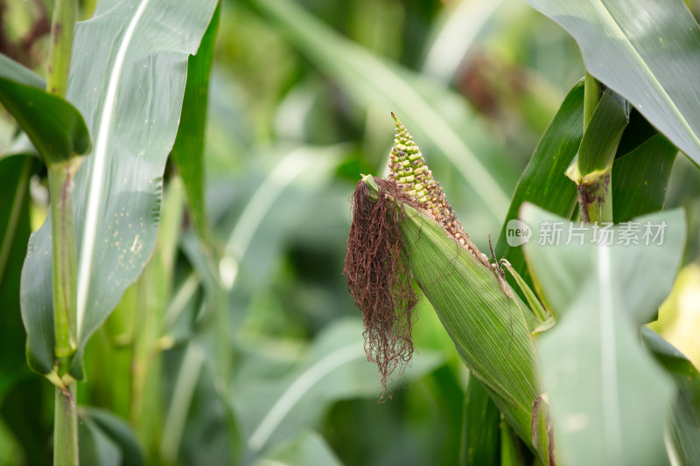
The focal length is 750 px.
(1) How far does the corn cob @ (425, 186) lie from the point of view of this shot in cm? Tell me briefly.
Solution: 42.0 cm from the camera.
